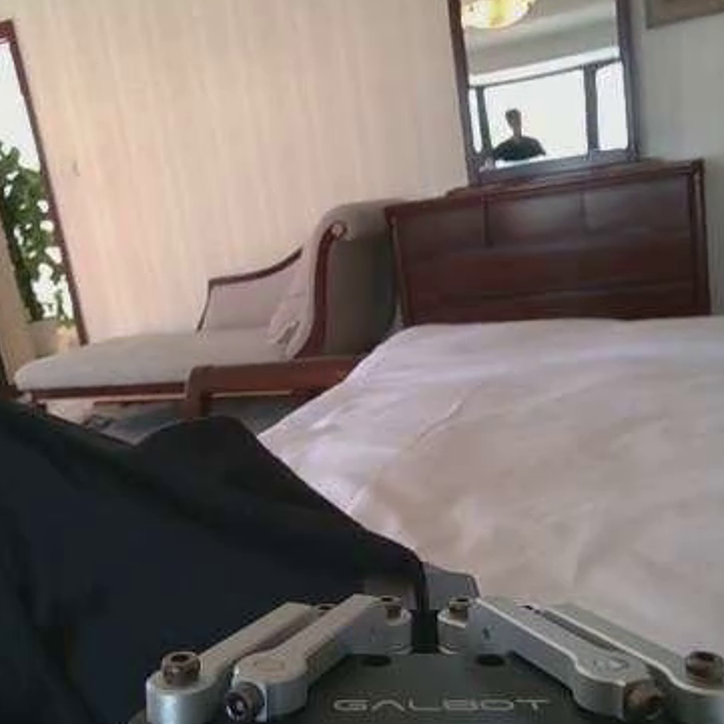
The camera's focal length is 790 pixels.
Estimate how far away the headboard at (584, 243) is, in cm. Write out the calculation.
Real span ≈ 112.0 cm
Edges: (395, 253), (704, 237)
Span in the image = sqrt((704 - 395)^2 + (253 - 237)^2) = 309 px
Distance = focal length * real span / span in the image = 790 * 112.0 / 309 = 286.3 cm
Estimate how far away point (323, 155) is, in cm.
357.3
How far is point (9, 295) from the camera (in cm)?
486.4
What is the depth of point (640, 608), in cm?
49.4
